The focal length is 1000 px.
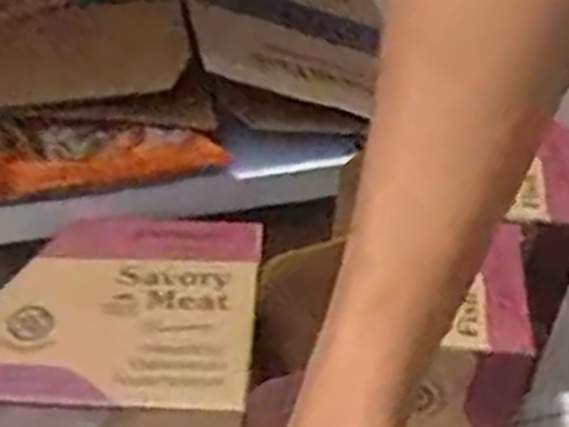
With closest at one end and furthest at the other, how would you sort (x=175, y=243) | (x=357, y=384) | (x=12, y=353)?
(x=357, y=384), (x=12, y=353), (x=175, y=243)

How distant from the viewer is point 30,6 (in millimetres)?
703

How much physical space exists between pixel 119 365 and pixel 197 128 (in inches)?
6.80

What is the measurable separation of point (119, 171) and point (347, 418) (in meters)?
0.410

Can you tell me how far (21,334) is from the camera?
62.0cm

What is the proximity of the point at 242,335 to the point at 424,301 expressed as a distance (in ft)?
1.054

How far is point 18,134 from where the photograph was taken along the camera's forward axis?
66.3 cm

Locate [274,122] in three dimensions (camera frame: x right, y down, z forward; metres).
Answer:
(-0.007, -0.064, 0.701)

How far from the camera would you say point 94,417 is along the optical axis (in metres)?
0.612

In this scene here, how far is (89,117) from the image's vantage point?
67.1 cm

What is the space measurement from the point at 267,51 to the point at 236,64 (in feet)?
0.116

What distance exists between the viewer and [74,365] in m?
0.608

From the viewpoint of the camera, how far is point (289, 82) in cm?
70.5

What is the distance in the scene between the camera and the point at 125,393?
0.600 m

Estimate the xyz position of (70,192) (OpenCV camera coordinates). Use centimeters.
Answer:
(-14.6, -1.5, 68.9)

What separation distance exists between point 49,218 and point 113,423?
0.516 ft

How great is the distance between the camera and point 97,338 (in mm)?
623

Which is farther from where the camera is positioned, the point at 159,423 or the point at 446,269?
the point at 159,423

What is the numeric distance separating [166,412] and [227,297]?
0.275 ft

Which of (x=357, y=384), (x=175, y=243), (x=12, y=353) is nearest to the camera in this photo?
(x=357, y=384)

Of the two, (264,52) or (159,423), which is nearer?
(159,423)

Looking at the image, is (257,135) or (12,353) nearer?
(12,353)

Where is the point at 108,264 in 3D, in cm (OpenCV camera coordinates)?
(-11.5, 3.3, 66.1)
